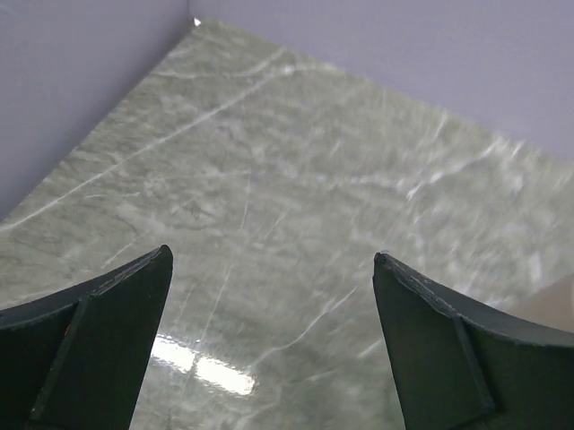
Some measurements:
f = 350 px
farther from camera (the point at (220, 200) vs the point at (313, 97)): The point at (313, 97)
farther of the point at (57, 155) and the point at (276, 408): The point at (57, 155)
3D distance between the point at (421, 138) and the point at (220, 200): 0.254 m
closer to viewer the point at (278, 301) vs the point at (421, 138): The point at (278, 301)
camera-to-point at (493, 268) distance: 0.344 m
3D distance between the point at (493, 268) and the point at (278, 301): 0.219 m
distance from the point at (57, 155) to the point at (313, 97): 0.279 m
